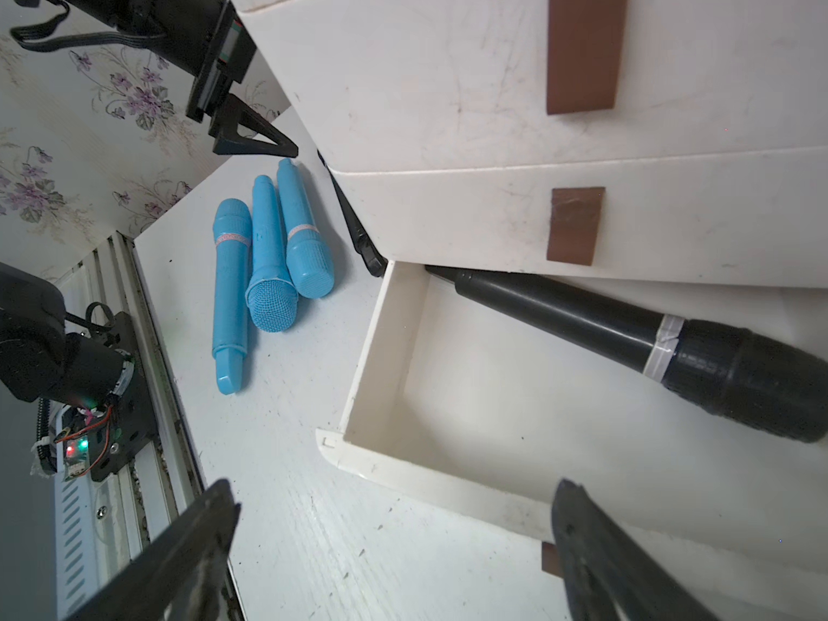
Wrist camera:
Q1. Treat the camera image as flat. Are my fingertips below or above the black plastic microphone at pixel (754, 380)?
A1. below

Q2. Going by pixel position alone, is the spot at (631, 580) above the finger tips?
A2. no

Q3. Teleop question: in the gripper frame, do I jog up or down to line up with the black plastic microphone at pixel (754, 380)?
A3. down

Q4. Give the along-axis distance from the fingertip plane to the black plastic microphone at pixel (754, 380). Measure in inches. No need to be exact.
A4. 3 inches

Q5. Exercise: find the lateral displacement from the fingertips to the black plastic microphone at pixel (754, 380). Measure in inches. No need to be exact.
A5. 7 inches to the right

